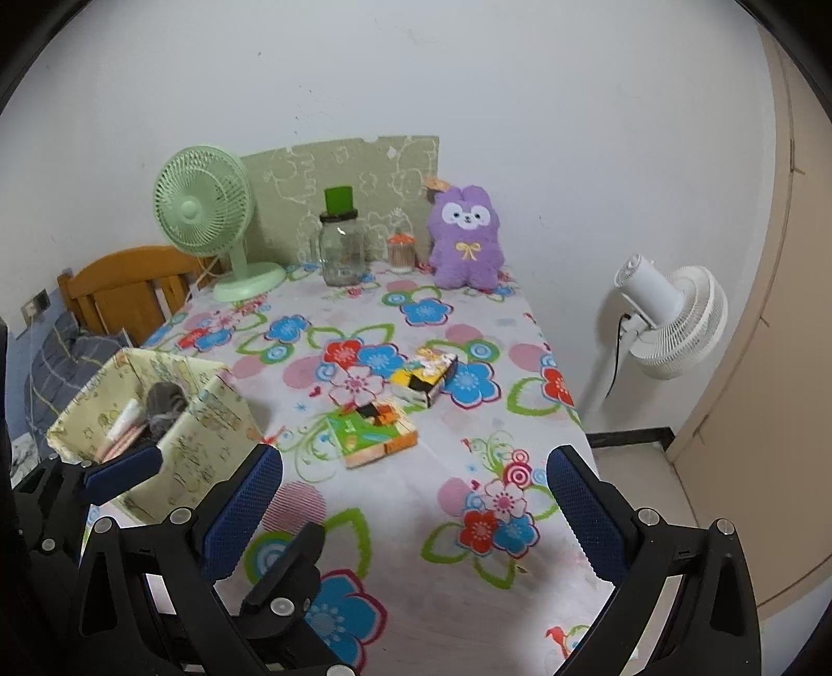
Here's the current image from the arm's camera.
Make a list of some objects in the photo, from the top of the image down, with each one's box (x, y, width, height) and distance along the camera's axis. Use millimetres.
1. green desk fan: [153, 146, 133, 156], 405 mm
2. purple plush toy: [427, 186, 77, 105], 544 mm
3. glass jar: [317, 212, 50, 75], 546 mm
4. small glass jar: [387, 232, 28, 42], 591 mm
5. small yellow box: [390, 347, 68, 61], 340 mm
6. dark gray cloth: [145, 381, 43, 62], 244 mm
7. green snack box: [327, 401, 91, 68], 276 mm

